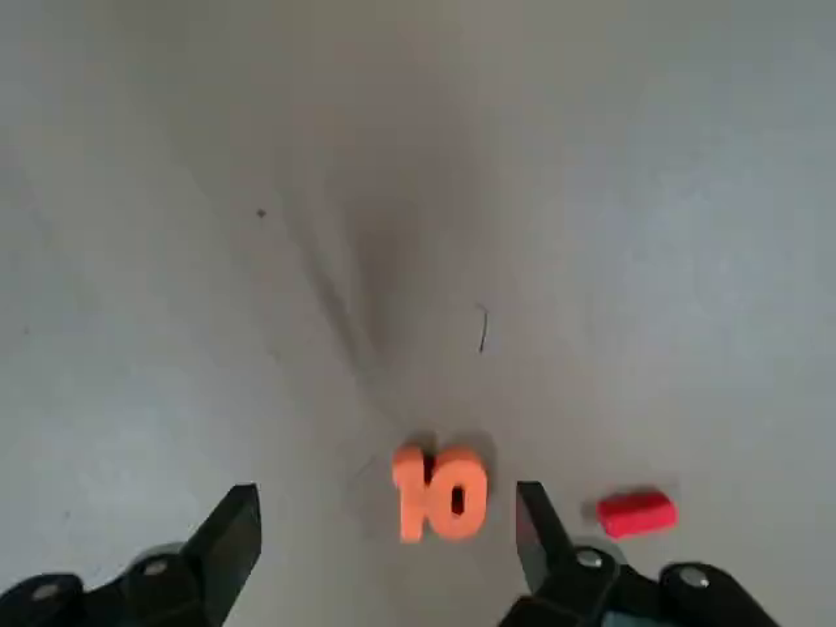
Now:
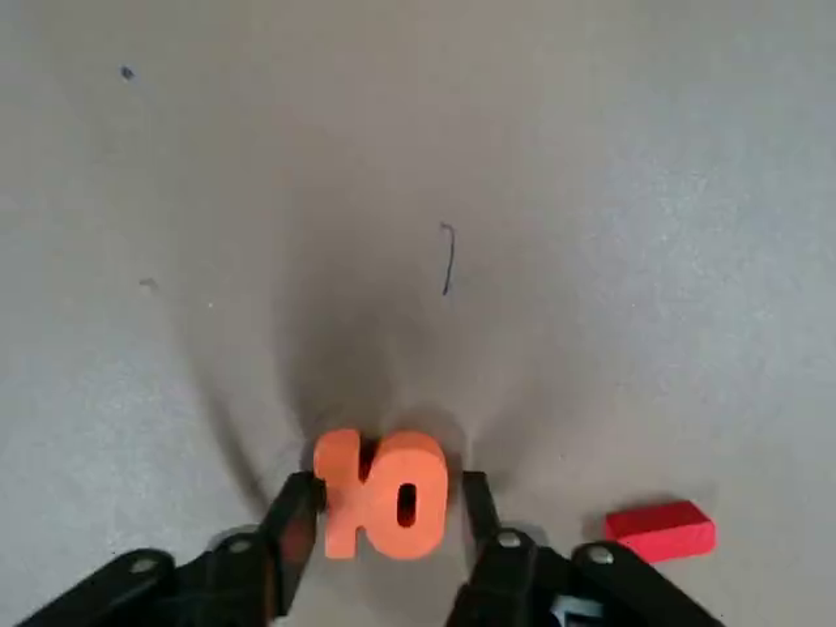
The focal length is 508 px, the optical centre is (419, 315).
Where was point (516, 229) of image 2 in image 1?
[530, 305]
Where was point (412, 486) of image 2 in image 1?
[461, 486]
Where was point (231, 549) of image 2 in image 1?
on the gripper
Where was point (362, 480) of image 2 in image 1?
[427, 485]
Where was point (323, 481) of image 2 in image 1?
[399, 487]
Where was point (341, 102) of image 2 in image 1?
[408, 225]
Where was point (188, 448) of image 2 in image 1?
[301, 464]
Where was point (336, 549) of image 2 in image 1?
[408, 532]
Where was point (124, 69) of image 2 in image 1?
[261, 210]
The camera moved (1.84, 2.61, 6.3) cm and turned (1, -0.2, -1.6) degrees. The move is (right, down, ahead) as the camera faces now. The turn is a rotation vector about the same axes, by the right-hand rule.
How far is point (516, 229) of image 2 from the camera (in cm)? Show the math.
Same point in image 1: (530, 305)
Lens distortion: small
Without the rotation = (530, 305) rotated by (-1, 0.2, 1.6) degrees = (532, 317)
Parallax in y = 317 - 229 = 88 px
Pixels from centre = 317 - 315 = 2 px
Depth = (focal length * move down - pixels from centre * move ahead) / parallax = (508 * 2.61 - 2 * 6.3) / 88 = (1325.88 - 12.6) / 88 = 1313.28 / 88 = 14.9 cm
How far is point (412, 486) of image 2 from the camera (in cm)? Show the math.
Same point in image 1: (461, 486)
Lens distortion: small
Without the rotation = (461, 486) rotated by (-1, 0.2, 1.6) degrees = (458, 497)
Parallax in x = 458 - 412 = 46 px
Pixels from centre = 458 - 419 = 39 px
Depth = (focal length * move right - pixels from centre * move ahead) / parallax = (508 * 1.84 - 39 * 6.3) / 46 = (934.72 - 245.7) / 46 = 689.02 / 46 = 15.0 cm
